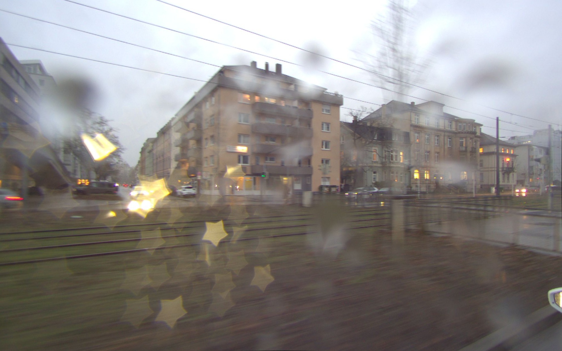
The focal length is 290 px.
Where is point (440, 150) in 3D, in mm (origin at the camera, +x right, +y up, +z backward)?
(35092, 5861, -64238)

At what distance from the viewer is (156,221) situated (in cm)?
1168

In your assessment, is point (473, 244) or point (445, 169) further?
point (445, 169)

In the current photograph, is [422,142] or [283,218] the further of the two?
[422,142]

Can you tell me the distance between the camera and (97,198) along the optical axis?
3081cm

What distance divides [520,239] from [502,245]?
0.52 m

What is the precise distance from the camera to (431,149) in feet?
206

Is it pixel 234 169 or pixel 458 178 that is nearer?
pixel 234 169

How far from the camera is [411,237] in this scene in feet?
25.5

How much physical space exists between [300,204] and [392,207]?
566 inches

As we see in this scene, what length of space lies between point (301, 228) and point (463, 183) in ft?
228

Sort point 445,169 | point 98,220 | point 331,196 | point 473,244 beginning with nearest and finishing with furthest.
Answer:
1. point 473,244
2. point 98,220
3. point 331,196
4. point 445,169

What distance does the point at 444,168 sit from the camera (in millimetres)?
65353

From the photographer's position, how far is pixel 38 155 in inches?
1246

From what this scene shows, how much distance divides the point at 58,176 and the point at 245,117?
98.4 feet

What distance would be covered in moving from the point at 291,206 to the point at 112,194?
2403cm

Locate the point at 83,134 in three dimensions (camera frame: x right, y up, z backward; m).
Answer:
(-21.17, 4.40, -30.62)

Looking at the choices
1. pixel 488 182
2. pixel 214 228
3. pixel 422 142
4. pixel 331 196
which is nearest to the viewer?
pixel 214 228

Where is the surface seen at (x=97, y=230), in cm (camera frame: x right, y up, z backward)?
(-606, -165, -938)

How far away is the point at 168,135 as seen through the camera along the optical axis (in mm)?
69676

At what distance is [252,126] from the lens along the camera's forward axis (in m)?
39.6

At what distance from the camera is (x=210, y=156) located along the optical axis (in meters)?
41.5

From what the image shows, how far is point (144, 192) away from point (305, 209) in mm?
24679
